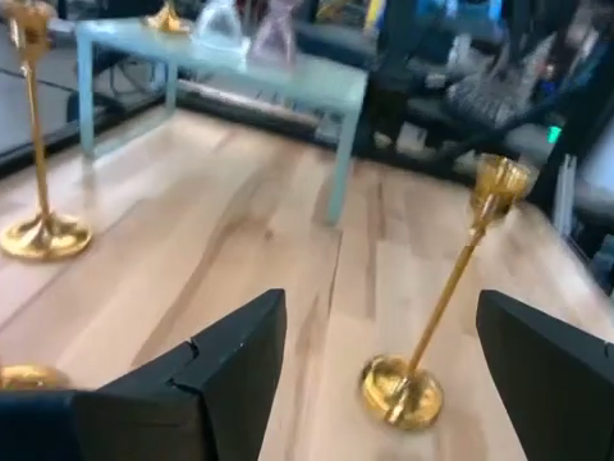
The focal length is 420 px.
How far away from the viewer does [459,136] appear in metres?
0.75

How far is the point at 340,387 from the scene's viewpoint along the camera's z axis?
28.8cm

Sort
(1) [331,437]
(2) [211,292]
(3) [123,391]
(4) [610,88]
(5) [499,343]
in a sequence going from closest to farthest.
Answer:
(3) [123,391] → (5) [499,343] → (1) [331,437] → (2) [211,292] → (4) [610,88]

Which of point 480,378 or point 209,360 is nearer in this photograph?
point 209,360

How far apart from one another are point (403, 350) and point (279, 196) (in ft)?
0.72

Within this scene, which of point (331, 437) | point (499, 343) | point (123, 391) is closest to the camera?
point (123, 391)

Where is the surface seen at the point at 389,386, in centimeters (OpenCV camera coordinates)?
(6.0, 11.2, 29.2)

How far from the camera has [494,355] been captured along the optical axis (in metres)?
0.09

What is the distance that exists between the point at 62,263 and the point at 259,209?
178mm

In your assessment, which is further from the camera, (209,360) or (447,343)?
(447,343)

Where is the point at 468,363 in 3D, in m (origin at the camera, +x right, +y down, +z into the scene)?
(0.133, 0.109, 0.327)

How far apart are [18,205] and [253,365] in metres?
0.37

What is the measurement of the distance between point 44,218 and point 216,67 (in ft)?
0.80

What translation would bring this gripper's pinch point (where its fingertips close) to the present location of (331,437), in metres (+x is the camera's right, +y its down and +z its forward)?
(-0.005, 0.110, 0.150)

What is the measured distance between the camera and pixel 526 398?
79 mm

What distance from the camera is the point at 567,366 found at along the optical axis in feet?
0.22

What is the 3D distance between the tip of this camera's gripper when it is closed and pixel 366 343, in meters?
0.23

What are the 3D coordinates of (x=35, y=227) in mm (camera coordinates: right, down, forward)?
(-215, -2, 349)

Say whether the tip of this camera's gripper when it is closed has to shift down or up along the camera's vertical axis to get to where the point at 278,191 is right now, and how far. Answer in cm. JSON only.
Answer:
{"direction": "up", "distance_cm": 6.4}

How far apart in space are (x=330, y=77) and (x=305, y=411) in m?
0.42

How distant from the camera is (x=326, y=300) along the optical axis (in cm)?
35.1

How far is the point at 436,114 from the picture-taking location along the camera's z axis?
0.74 meters

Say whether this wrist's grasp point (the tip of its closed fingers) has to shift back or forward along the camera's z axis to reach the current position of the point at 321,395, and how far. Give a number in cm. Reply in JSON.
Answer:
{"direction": "forward", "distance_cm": 17.3}

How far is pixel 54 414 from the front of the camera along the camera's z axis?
0.04m

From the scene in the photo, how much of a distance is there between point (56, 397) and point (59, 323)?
291 mm

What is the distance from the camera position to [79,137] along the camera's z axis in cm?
46.8

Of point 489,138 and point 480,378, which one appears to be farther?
point 489,138
